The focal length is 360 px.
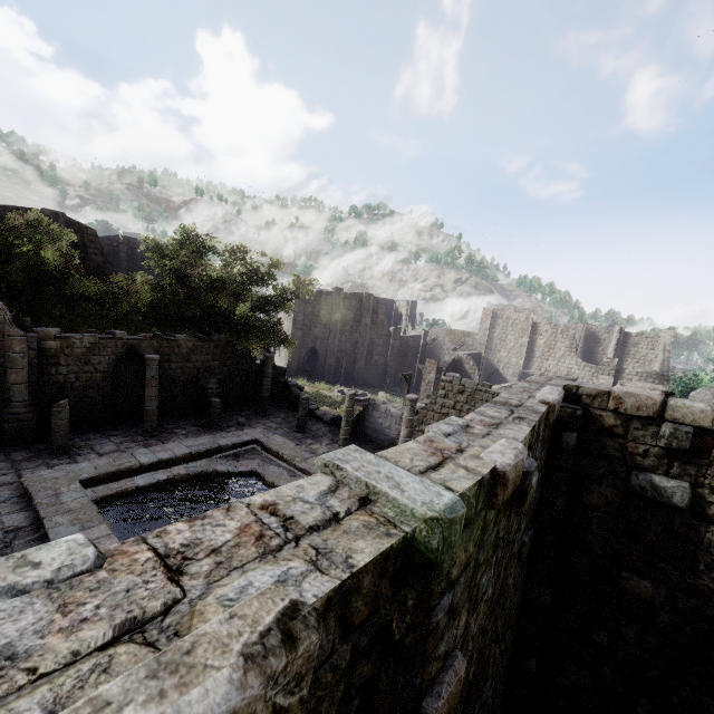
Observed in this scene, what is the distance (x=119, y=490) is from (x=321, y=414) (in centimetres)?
1241

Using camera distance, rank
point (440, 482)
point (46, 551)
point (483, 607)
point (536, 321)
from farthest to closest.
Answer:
1. point (536, 321)
2. point (483, 607)
3. point (440, 482)
4. point (46, 551)

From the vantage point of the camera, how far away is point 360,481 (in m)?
1.87

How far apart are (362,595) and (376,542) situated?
0.19 m

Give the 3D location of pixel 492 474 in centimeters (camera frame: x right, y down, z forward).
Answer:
(99, 86, 260)

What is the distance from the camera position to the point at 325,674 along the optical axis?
128 centimetres

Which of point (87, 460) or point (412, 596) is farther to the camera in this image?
point (87, 460)

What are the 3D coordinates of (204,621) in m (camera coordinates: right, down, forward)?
(-0.42, 0.72, 0.97)

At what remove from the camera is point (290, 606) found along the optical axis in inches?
41.4

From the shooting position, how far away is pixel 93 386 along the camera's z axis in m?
17.5

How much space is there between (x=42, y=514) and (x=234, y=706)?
13976 millimetres

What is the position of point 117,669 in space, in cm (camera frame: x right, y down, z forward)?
(-55, 72, 82)

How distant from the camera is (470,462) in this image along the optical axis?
2.58 metres

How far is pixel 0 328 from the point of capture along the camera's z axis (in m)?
14.4

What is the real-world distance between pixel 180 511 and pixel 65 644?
13.8m

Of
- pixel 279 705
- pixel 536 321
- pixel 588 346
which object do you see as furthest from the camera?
pixel 588 346

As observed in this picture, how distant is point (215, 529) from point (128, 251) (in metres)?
43.0

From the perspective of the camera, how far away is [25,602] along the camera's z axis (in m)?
0.93

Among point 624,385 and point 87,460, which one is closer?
point 624,385

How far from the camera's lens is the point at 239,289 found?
887 inches

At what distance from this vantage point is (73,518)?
10641 mm

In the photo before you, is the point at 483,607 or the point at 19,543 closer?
the point at 483,607

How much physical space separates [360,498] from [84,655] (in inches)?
45.7
